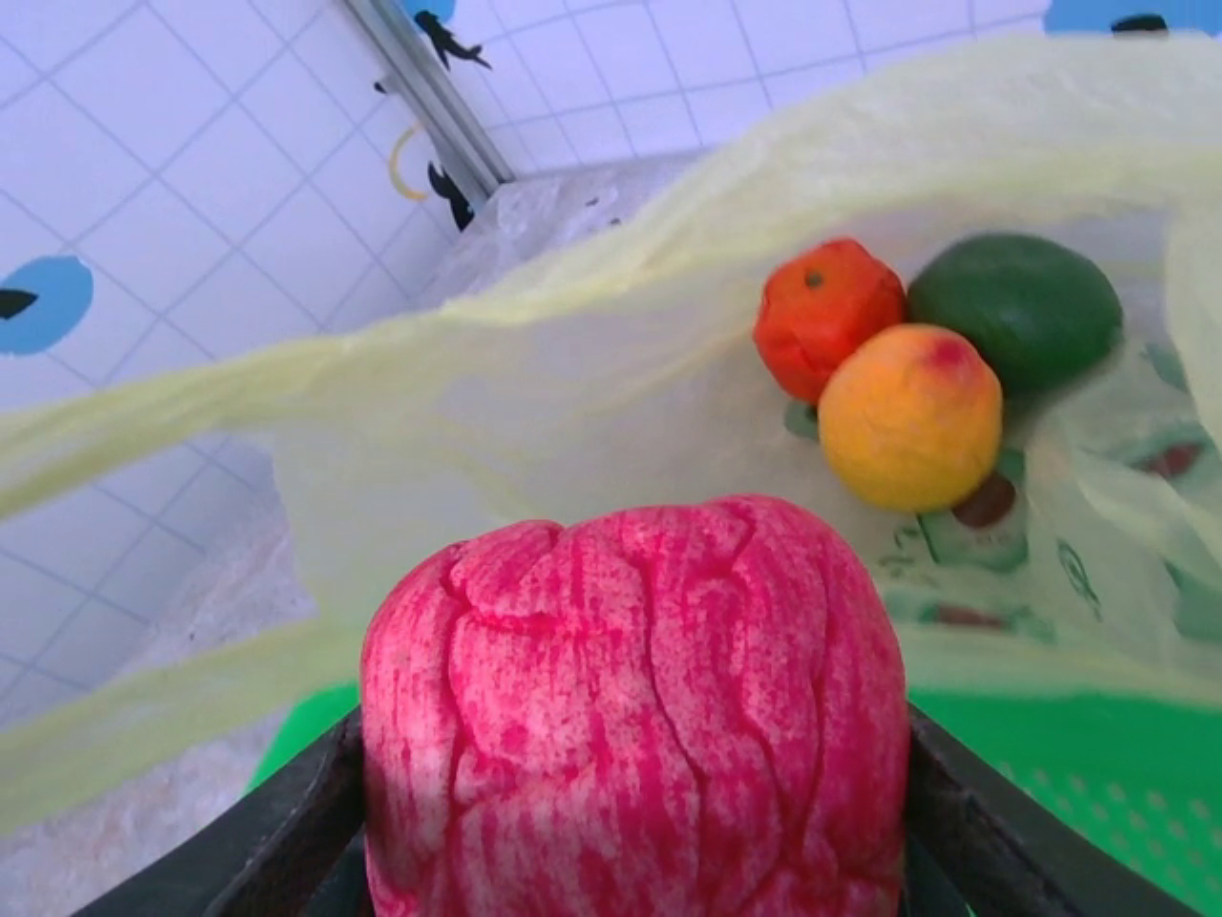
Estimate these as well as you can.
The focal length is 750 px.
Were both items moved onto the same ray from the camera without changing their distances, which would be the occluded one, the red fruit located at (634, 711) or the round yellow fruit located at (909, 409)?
the round yellow fruit

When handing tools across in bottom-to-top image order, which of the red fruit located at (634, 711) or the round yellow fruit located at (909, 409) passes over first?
the red fruit

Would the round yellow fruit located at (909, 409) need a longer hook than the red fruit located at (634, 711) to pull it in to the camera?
yes

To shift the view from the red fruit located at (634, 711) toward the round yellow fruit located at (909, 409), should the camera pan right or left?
right

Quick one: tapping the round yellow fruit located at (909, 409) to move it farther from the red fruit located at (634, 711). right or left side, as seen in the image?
left

